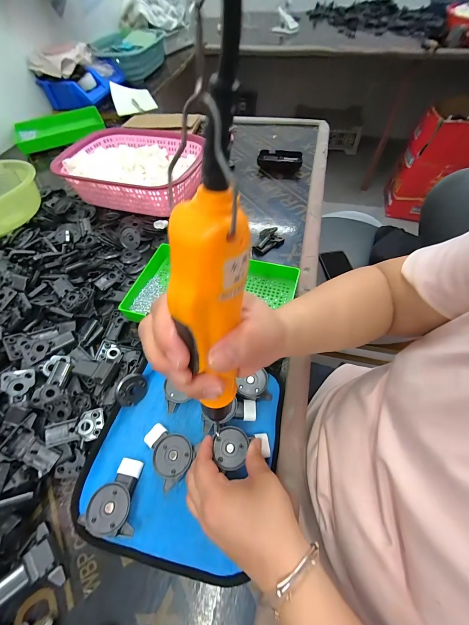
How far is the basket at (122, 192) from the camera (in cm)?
59.0
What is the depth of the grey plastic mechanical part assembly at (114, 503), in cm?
27.7
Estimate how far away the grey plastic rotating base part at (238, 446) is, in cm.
29.4
